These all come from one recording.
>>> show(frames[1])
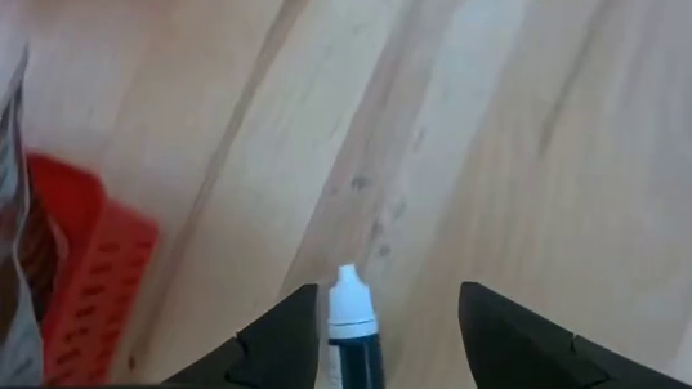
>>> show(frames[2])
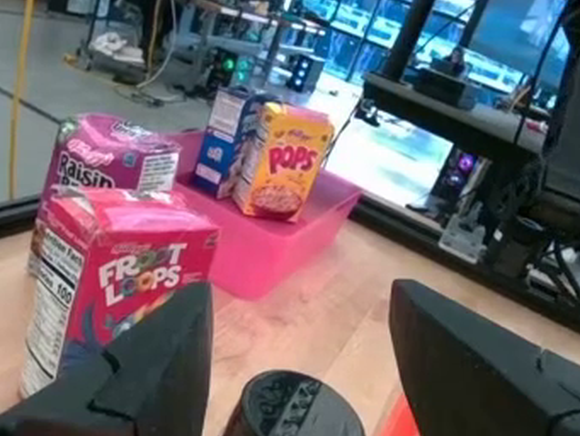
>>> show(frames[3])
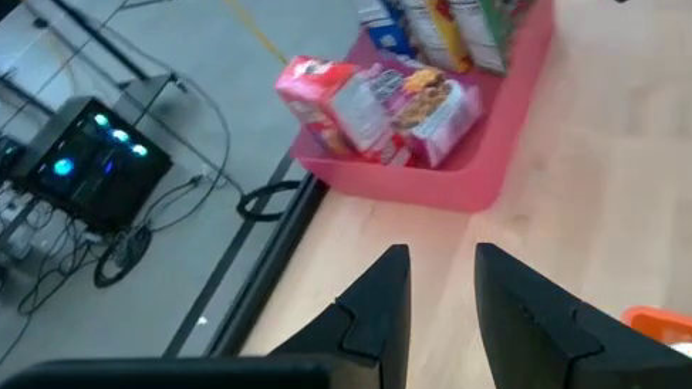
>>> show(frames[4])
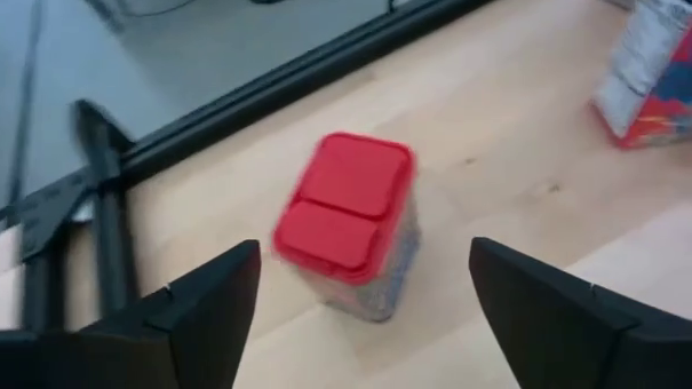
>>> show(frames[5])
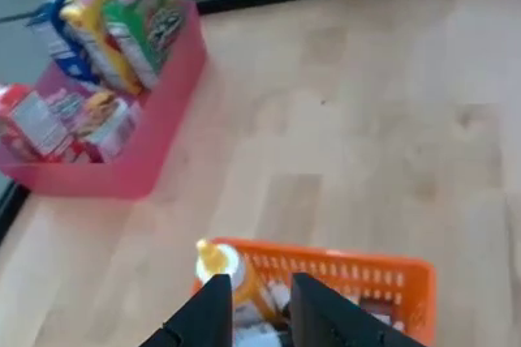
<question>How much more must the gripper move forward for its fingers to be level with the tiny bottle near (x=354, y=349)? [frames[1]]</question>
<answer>I'd say 0.8 inches.</answer>
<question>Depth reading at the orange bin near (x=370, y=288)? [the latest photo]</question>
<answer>About 11.3 inches.</answer>
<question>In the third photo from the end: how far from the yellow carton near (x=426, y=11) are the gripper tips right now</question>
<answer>It's 13.8 inches.</answer>
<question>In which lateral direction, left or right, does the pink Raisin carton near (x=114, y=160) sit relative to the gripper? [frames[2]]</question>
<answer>Left.</answer>
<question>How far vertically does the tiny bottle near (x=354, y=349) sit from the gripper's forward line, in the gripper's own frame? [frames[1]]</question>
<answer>Just 1.3 inches down.</answer>
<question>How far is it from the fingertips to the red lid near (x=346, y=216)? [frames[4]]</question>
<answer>The gap is 1.6 inches.</answer>
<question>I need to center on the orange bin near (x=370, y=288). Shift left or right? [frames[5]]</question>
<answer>I'm going with right.</answer>
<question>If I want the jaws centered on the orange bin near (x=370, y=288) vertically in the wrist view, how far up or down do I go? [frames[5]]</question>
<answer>Looks like 3.6 inches down.</answer>
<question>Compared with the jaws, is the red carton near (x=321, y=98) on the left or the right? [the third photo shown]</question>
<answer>Pretty sure it's left.</answer>
